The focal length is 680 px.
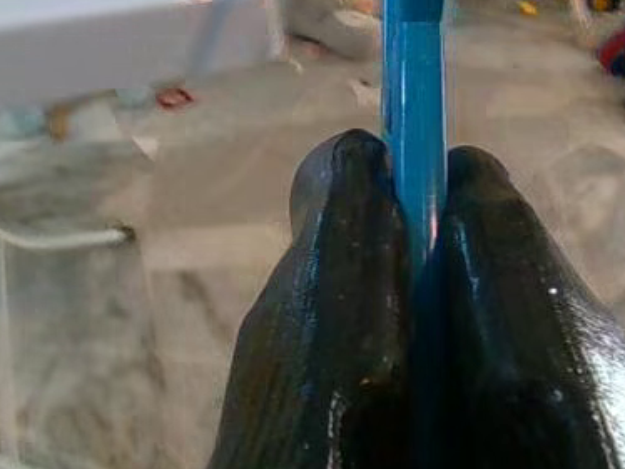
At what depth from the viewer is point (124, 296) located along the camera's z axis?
111.2 cm

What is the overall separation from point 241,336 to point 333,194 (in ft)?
0.068

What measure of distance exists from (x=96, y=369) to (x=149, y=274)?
192 mm

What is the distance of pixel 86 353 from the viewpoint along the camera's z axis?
1032mm

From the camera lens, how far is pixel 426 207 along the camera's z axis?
0.265 ft

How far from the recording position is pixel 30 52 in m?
0.289

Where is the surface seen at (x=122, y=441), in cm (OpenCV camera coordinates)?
(-25.1, 27.3, 93.8)

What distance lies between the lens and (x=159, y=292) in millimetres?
1118

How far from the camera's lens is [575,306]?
0.212 feet

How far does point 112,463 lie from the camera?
0.918 m

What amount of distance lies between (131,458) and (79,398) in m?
0.123

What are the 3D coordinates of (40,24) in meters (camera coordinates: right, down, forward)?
(-0.117, -0.091, 0.284)

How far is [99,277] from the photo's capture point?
3.739ft

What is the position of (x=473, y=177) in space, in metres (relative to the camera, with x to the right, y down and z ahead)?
(0.021, -0.007, 0.084)

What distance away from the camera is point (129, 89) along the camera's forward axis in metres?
0.315
